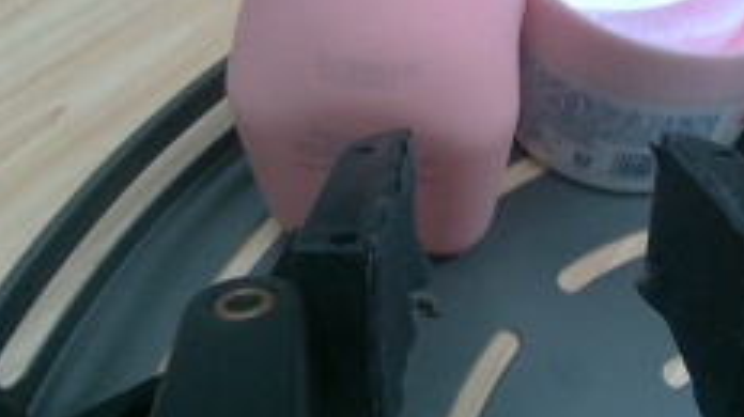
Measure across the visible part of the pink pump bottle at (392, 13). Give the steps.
Actual span ≈ 6.2 cm
Endpoints: (241, 5), (520, 21)
Span in pixels = √((520 − 241)² + (21 − 5)²) = 279 px
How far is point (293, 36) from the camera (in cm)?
14.3
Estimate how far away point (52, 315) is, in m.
0.19
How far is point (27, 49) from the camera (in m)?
0.25
